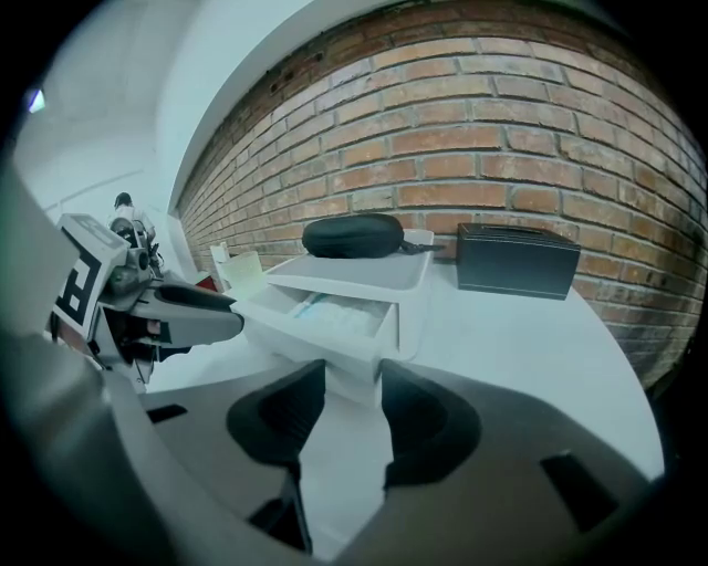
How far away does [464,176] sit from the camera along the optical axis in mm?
261

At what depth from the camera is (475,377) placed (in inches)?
4.75

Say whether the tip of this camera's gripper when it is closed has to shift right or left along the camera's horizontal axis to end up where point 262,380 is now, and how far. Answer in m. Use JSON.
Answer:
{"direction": "left", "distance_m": 0.036}

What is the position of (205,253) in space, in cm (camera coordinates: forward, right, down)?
(122.5, -136.0, -25.6)

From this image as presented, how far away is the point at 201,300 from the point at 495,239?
0.399 metres

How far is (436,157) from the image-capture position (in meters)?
0.270

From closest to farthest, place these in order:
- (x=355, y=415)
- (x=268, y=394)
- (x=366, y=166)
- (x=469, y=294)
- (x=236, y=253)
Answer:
1. (x=268, y=394)
2. (x=355, y=415)
3. (x=469, y=294)
4. (x=366, y=166)
5. (x=236, y=253)

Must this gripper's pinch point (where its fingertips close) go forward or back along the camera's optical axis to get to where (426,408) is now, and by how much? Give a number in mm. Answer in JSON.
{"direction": "back", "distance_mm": 48}

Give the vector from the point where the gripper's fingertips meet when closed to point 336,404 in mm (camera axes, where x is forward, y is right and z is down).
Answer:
(18, -7, 52)

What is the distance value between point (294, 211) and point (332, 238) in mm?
376

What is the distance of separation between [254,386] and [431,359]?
0.156m

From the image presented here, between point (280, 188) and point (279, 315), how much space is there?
1.757 ft

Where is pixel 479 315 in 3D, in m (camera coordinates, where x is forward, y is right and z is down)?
(0.191, 0.169, 0.046)

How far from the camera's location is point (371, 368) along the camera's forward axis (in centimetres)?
9.1

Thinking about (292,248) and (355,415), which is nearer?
(355,415)

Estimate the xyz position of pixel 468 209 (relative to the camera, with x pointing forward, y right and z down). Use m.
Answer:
(0.285, 0.233, -0.147)

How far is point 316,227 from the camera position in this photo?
9.02 inches

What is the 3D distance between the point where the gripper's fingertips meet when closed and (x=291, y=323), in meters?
0.045

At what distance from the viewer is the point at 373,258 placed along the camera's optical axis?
21.4 cm

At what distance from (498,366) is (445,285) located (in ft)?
0.558

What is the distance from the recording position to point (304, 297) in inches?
8.13

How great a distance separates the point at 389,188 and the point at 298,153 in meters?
0.302

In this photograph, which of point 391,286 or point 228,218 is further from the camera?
point 228,218

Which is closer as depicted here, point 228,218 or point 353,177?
point 353,177

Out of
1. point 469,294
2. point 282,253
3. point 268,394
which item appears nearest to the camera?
point 268,394

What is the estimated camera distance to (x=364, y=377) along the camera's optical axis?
0.097 metres

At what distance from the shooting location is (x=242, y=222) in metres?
0.691
